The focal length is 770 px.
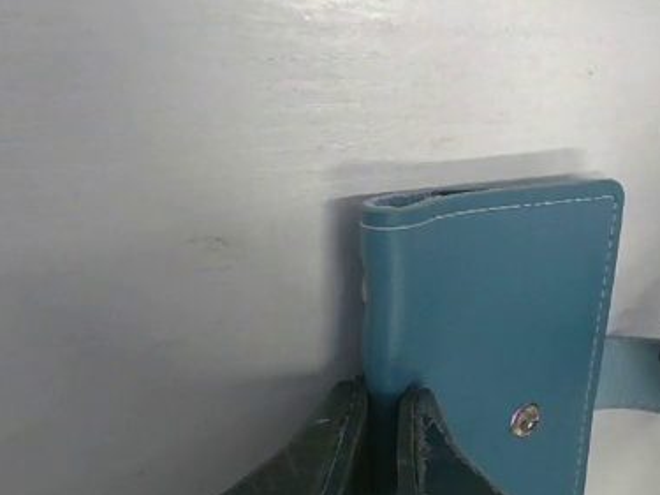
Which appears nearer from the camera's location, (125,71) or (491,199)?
(125,71)

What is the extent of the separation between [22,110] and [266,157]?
0.126 ft

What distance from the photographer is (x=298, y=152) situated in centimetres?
13.6

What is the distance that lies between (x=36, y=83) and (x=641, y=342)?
16.2 cm

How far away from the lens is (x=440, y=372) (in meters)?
0.15

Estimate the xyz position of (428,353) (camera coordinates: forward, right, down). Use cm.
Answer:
(15.0, 2.0, 2.1)

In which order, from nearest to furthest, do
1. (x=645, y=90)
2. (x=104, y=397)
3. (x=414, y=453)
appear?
(x=414, y=453), (x=104, y=397), (x=645, y=90)

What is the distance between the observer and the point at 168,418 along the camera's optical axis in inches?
5.22

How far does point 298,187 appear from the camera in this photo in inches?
5.40

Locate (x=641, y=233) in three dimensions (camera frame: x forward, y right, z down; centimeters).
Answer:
(20.0, 8.4, -0.4)

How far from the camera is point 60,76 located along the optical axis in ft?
0.37

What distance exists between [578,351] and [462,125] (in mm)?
64

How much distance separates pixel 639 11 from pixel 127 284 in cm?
13.3

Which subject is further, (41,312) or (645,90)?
(645,90)

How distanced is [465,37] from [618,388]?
0.11 meters

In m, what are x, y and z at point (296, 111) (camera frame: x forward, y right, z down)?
(0.134, -0.005, -0.023)

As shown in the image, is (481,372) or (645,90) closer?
(481,372)

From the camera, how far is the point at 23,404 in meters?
0.12

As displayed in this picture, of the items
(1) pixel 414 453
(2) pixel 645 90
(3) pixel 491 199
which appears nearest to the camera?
(1) pixel 414 453

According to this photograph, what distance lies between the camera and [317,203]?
140 millimetres

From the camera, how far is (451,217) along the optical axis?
144mm

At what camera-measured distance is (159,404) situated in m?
0.13

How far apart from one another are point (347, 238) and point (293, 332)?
2.0 cm
